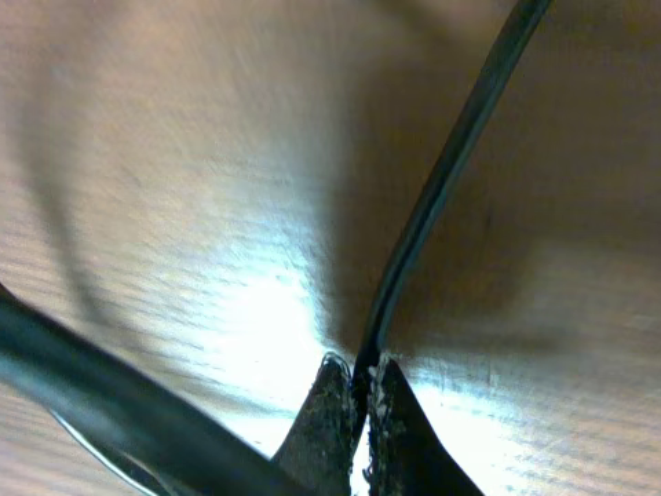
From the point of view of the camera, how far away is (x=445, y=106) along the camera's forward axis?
0.09m

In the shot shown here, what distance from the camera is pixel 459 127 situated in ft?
0.29

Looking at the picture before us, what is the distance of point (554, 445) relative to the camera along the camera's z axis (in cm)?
10.3

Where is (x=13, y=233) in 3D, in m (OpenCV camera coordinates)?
(-0.082, -0.004, 0.119)

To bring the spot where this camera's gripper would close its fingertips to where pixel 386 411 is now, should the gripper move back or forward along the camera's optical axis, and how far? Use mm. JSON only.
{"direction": "back", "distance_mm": 20}

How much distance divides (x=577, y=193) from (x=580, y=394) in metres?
0.05

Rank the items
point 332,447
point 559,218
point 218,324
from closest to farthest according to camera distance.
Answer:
point 332,447 < point 559,218 < point 218,324

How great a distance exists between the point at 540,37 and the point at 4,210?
0.13 m

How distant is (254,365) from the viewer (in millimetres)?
114

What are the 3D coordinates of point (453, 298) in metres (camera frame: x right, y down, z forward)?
(0.028, 0.011, 0.098)

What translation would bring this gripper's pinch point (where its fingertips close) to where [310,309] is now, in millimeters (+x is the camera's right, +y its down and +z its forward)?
(-9, -20, 12)

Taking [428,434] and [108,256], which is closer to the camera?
[428,434]

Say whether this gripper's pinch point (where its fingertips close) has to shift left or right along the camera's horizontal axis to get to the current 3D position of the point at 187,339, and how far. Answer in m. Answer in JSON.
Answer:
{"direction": "left", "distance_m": 0.041}

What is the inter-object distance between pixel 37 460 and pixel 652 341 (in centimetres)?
17.1

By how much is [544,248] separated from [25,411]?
0.15 m

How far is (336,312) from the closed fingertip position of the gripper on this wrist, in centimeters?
2.2

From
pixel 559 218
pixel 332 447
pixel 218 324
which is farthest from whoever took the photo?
pixel 218 324

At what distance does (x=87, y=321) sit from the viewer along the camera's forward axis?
0.399ft

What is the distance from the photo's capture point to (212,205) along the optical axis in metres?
0.10

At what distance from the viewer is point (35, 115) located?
0.11 metres

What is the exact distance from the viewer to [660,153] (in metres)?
0.08

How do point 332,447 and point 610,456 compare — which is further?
point 610,456

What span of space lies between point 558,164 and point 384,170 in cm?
3.5

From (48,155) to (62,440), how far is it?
8.4 centimetres

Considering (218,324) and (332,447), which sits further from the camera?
(218,324)

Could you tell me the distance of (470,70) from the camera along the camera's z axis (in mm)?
86

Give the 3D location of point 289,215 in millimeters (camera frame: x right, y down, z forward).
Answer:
(-9, -7, 102)
